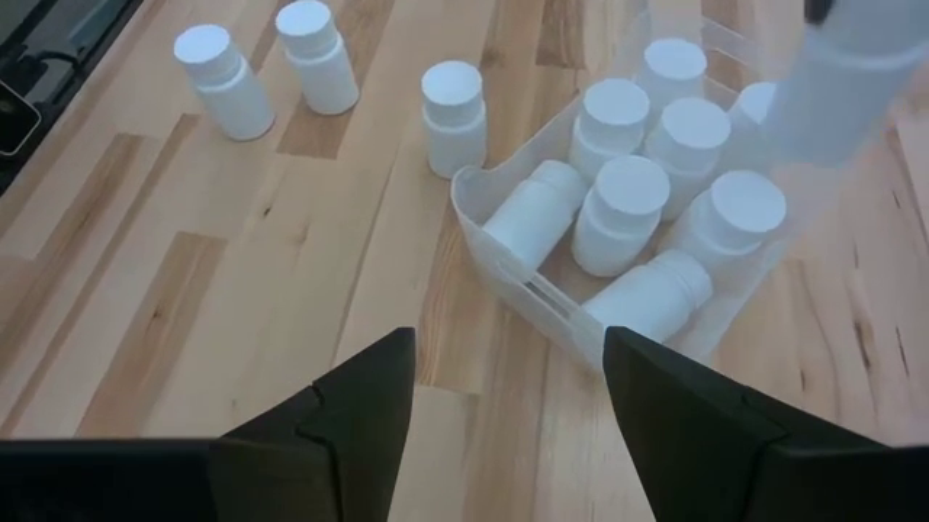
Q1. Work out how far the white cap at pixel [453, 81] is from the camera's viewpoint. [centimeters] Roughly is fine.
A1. Roughly 27cm from the viewpoint.

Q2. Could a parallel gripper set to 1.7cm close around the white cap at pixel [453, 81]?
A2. Nope.

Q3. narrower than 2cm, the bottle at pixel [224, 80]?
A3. Nope.

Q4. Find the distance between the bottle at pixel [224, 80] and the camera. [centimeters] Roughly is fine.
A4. It's roughly 31cm from the lens.

